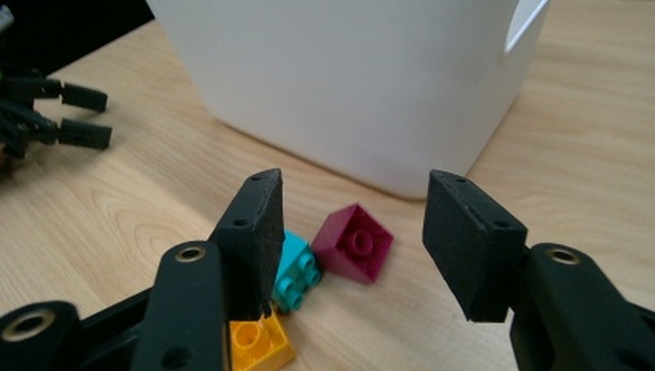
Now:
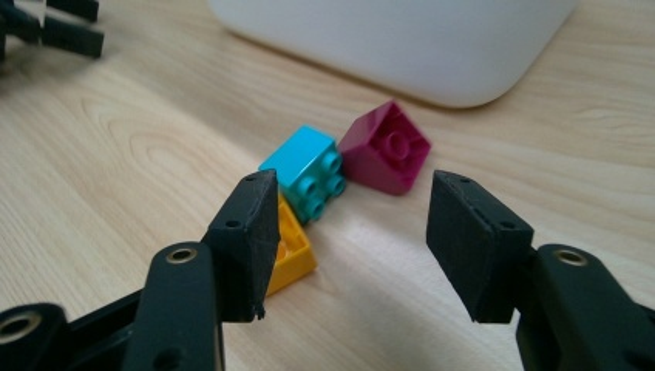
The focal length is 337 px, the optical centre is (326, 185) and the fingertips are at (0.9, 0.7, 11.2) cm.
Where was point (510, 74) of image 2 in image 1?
[464, 161]
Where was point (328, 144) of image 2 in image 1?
[302, 247]
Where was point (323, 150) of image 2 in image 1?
[299, 252]
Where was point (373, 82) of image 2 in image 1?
[344, 173]
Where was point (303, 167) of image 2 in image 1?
[283, 268]
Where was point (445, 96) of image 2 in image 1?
[403, 191]
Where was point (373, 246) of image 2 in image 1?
[345, 332]
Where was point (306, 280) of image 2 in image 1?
[288, 366]
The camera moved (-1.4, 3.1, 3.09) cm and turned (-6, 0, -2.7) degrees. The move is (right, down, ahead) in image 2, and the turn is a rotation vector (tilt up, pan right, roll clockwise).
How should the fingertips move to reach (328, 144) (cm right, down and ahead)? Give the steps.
Same point in image 1: (302, 247)
Lens distortion: small
Corrected for the turn = (302, 247) rotated by (6, 0, 2.7) degrees = (300, 210)
Shift in y = 210 − 144 = 66 px
Pixels from centre = 210 − 185 = 25 px
Depth = (focal length × move down − pixels from centre × move ahead) / shift = (337 × 3.1 − 25 × 3.09) / 66 = (1044.7 − 77.25) / 66 = 967.45 / 66 = 14.7 cm
Right of the camera = (x − centre x) × depth / focal length = (328 − 326) × 14.7 / 337 = 0.1 cm
Down from the camera = (y − centre y) × depth / focal length = (144 − 185) × 14.7 / 337 = -1.8 cm
Offset = (right, down, depth) − fingertips = (0.1, -1.8, 14.7) − (0.9, 0.7, 11.2) = (-0.8, -2.5, 3.5) cm
Is that point where the fingertips would close? no
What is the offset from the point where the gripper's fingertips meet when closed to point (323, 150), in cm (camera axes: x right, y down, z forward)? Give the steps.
Same point in image 1: (299, 252)
Lens distortion: small
Corrected for the turn = (299, 252) rotated by (6, 0, 2.7) degrees = (297, 215)
Shift in y = 215 − 150 = 65 px
Pixels from centre = 215 − 185 = 30 px
Depth = (focal length × move down − pixels from centre × move ahead) / shift = (337 × 3.1 − 30 × 3.09) / 65 = (1044.7 − 92.7) / 65 = 952 / 65 = 14.6 cm
Right of the camera = (x − centre x) × depth / focal length = (323 − 326) × 14.6 / 337 = -0.1 cm
Down from the camera = (y − centre y) × depth / focal length = (150 − 185) × 14.6 / 337 = -1.5 cm
Offset = (right, down, depth) − fingertips = (-0.1, -1.5, 14.6) − (0.9, 0.7, 11.2) = (-1.0, -2.2, 3.4) cm
Is that point where the fingertips would close? no
